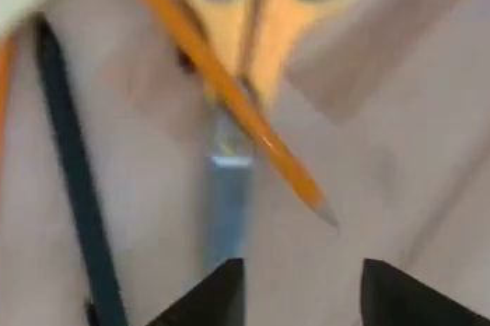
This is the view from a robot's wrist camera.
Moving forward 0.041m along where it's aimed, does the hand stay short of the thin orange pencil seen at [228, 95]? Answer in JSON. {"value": true}
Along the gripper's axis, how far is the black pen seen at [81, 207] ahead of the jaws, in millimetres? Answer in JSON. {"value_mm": 56}
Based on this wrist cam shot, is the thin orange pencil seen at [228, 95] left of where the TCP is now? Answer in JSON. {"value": true}
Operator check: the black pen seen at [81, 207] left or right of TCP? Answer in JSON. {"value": "left"}
